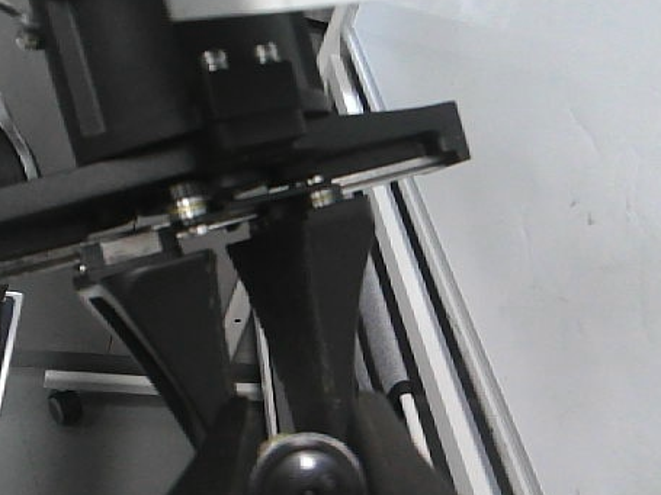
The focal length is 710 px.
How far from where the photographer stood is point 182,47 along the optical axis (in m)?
0.14

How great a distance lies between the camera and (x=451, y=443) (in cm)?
47.4

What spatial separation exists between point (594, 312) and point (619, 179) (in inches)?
2.71

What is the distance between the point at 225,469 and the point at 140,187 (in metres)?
0.07

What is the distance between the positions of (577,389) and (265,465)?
0.32 metres

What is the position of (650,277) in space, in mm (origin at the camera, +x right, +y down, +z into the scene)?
(149, 14, 339)

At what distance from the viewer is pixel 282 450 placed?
87 mm

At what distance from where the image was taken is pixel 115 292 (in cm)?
14.5

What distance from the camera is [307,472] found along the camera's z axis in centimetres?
8.3

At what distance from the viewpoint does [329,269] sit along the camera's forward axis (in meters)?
0.17

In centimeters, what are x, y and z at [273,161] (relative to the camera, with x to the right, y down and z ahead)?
(-1.3, -2.0, 16.3)

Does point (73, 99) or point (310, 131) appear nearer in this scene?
point (73, 99)

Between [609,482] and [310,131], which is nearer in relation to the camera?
[310,131]

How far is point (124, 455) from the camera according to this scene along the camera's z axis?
1.23 m

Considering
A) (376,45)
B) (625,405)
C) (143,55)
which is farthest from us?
(376,45)

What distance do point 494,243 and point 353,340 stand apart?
0.31 m

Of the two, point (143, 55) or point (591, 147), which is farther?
point (591, 147)

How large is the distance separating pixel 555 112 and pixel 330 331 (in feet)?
0.99

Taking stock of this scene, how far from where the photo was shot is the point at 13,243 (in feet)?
0.48

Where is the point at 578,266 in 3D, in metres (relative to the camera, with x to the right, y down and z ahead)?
(0.132, 0.010, 0.386)

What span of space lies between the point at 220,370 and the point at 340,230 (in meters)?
0.04

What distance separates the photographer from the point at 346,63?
31.64 inches

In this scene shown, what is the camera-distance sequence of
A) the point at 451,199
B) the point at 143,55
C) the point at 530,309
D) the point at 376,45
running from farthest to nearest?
the point at 376,45 > the point at 451,199 > the point at 530,309 > the point at 143,55
